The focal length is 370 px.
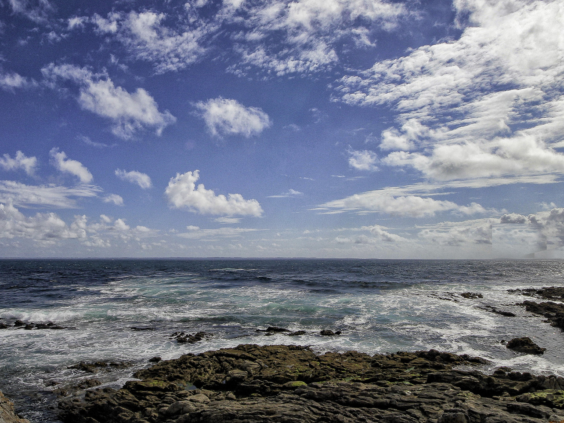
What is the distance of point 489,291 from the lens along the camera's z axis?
2029 inches

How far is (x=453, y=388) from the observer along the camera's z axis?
12.7 m

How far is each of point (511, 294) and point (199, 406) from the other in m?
49.9

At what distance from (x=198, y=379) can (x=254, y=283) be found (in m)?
45.5

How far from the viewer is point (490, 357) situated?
19.9 meters

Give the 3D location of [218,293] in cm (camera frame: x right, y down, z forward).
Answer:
(-775, 993, 4383)

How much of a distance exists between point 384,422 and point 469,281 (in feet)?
213

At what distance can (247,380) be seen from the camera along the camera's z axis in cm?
1410

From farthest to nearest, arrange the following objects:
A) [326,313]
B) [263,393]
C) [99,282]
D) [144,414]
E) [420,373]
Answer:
[99,282] > [326,313] > [420,373] > [263,393] > [144,414]

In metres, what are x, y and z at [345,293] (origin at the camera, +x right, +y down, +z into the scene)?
(7.19, 10.00, 45.53)

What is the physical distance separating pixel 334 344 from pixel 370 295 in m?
23.5

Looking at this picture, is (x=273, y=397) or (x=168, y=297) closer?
(x=273, y=397)

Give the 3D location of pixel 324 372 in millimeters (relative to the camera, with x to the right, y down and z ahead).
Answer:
(1620, 6572, 15292)

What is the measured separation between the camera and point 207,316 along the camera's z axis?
2867cm

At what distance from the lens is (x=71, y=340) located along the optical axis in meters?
20.7

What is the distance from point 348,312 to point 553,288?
119ft

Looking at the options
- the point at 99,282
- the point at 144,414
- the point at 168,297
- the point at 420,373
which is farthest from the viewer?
the point at 99,282

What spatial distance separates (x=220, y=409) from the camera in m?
10.1

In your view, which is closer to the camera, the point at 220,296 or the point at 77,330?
the point at 77,330

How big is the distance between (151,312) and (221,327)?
27.6ft

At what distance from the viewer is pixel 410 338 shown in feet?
76.9

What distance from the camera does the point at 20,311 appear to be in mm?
29599

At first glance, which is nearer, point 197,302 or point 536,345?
point 536,345
